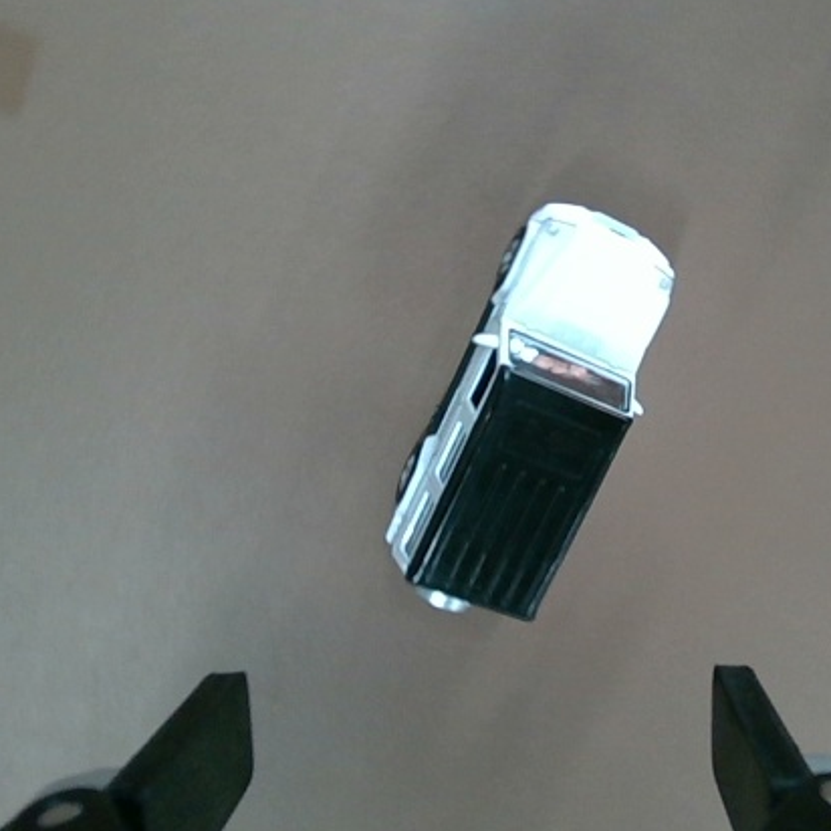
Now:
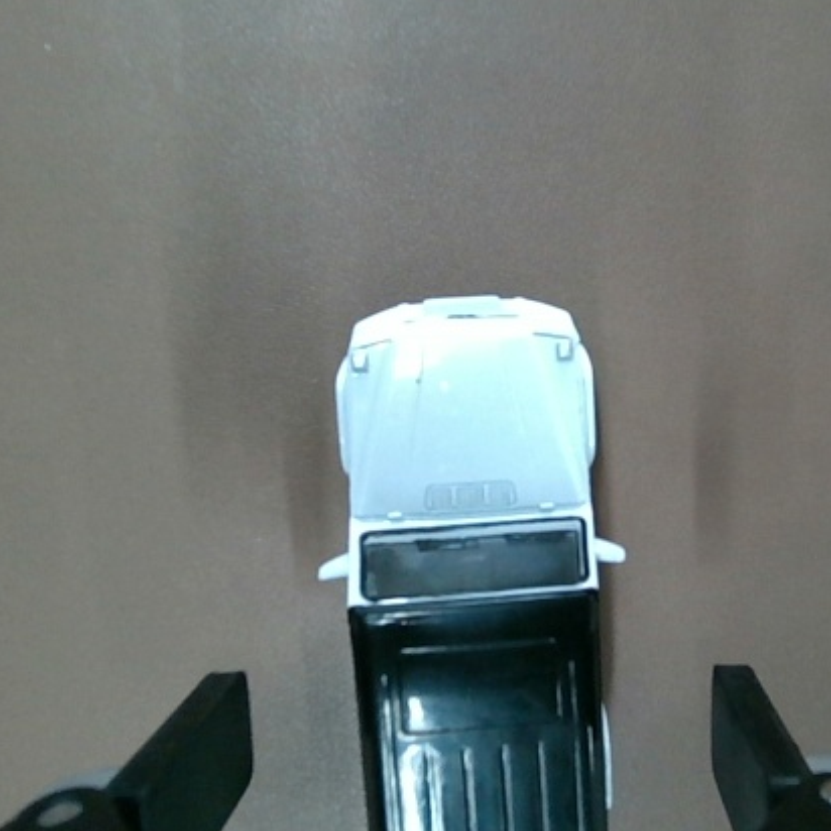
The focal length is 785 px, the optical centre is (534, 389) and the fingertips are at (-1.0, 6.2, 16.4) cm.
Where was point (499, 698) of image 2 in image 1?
[554, 451]
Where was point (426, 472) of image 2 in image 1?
[561, 312]
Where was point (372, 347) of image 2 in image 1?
[563, 224]
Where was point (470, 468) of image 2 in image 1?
[585, 322]
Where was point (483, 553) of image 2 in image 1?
[573, 372]
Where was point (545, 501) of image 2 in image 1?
[614, 361]
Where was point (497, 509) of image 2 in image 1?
[587, 352]
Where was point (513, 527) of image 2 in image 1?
[592, 367]
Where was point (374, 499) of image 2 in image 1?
[525, 312]
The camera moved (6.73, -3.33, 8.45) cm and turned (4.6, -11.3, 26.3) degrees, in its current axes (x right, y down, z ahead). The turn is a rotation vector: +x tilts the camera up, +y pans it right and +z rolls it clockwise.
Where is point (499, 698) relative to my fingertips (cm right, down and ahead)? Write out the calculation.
In image 1: (554, 451)
Lens distortion: small
Corrected for the turn = (554, 451) rotated by (-4.6, 11.3, -26.3) degrees = (749, 464)
Parallax in x = 749 - 499 = 250 px
Pixels from centre = 749 - 534 = 215 px
Depth = (focal length · move right - pixels from centre · move ahead) / parallax = (785 · 6.73 - 215 · 8.45) / 250 = (5283.05 - 1816.75) / 250 = 3466.3 / 250 = 13.9 cm
Right of the camera = (x - centre x) · depth / focal length = (499 - 534) · 13.9 / 785 = -0.6 cm
Down from the camera = (y - centre y) · depth / focal length = (698 - 389) · 13.9 / 785 = 5.5 cm
Offset = (right, down, depth) - fingertips = (-0.6, 5.5, 13.9) - (-1.0, 6.2, 16.4) = (0.4, -0.7, -2.5) cm
Is that point where the fingertips would close? maybe
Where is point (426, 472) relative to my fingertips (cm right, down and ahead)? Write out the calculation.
In image 1: (561, 312)
Lens distortion: small
Corrected for the turn = (561, 312) rotated by (-4.6, 11.3, -26.3) degrees = (689, 333)
Parallax in x = 689 - 426 = 263 px
Pixels from centre = 689 - 534 = 155 px
Depth = (focal length · move right - pixels from centre · move ahead) / parallax = (785 · 6.73 - 155 · 8.45) / 263 = (5283.05 - 1309.75) / 263 = 3973.3 / 263 = 15.1 cm
Right of the camera = (x - centre x) · depth / focal length = (426 - 534) · 15.1 / 785 = -2.1 cm
Down from the camera = (y - centre y) · depth / focal length = (472 - 389) · 15.1 / 785 = 1.6 cm
Offset = (right, down, depth) - fingertips = (-2.1, 1.6, 15.1) - (-1.0, 6.2, 16.4) = (-1.1, -4.6, -1.3) cm
Is that point where the fingertips would close? no
